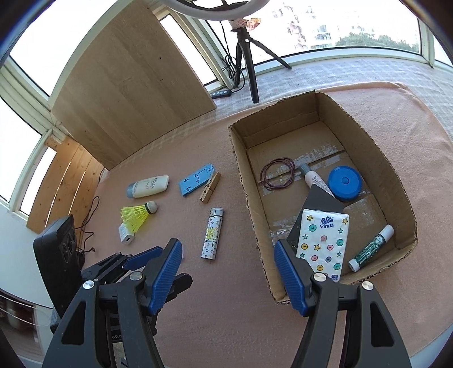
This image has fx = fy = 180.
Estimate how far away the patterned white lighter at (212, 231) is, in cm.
27.3
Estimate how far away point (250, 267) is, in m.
0.217
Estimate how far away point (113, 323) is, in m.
0.093
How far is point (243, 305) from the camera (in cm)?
19.7
